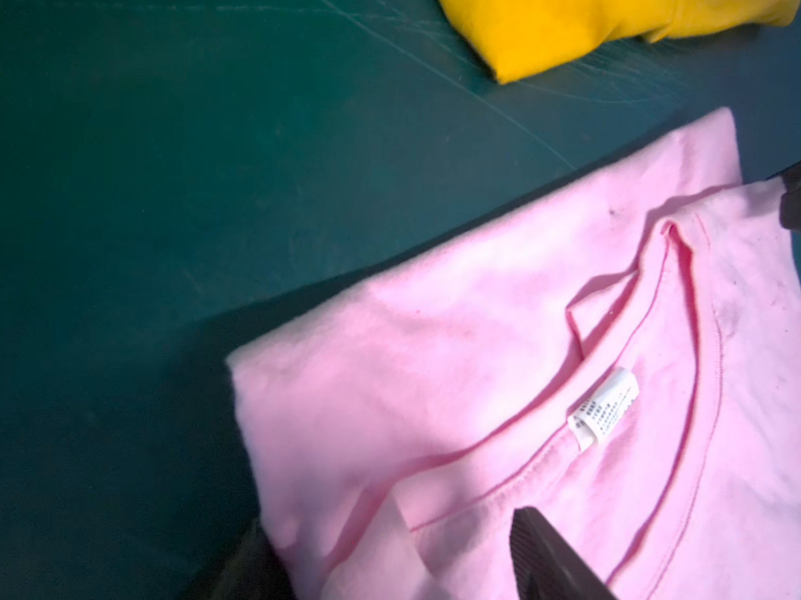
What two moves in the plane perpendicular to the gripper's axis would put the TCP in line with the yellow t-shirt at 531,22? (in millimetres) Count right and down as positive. 46, -114
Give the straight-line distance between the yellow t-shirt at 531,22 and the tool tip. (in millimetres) 152
